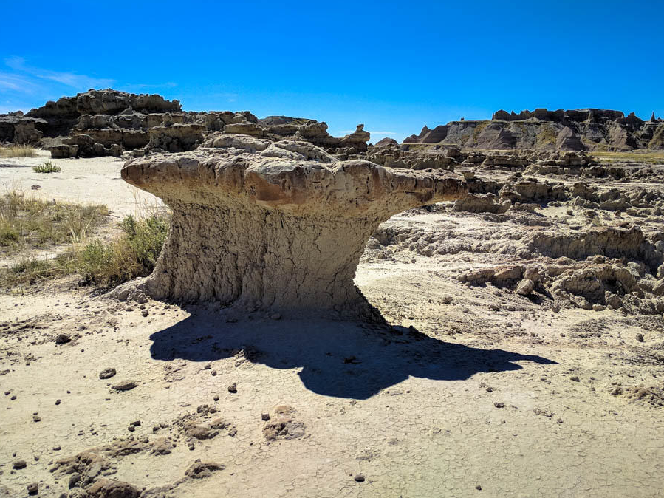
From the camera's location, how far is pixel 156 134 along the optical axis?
716 inches

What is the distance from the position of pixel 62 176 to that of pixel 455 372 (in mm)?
13114

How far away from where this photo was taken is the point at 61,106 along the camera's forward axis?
26.3 meters

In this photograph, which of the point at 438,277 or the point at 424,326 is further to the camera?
the point at 438,277

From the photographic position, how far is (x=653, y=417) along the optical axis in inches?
88.3

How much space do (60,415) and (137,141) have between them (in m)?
20.4

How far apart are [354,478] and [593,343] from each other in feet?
9.54

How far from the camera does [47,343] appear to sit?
3.28 m

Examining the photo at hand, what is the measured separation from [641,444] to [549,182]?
48.2 ft

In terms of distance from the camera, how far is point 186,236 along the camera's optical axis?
3928 mm

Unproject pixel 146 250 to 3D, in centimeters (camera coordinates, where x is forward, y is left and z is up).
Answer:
(473, 189, -2)

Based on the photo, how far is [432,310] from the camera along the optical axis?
14.3 ft

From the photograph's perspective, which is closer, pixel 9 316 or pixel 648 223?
pixel 9 316

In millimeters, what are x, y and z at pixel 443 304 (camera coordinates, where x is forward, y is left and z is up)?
(4592, -1130, -556)

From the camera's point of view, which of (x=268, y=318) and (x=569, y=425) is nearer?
(x=569, y=425)

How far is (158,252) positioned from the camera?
15.6 feet

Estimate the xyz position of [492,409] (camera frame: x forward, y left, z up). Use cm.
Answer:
(225, -80, -80)

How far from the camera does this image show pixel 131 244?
15.6 feet

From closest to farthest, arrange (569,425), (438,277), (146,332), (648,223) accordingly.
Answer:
(569,425)
(146,332)
(438,277)
(648,223)

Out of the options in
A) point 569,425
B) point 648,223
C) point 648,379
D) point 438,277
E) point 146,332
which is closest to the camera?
point 569,425

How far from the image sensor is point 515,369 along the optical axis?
2843mm

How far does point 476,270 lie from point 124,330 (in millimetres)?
3955

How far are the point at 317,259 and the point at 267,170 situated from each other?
0.86 meters
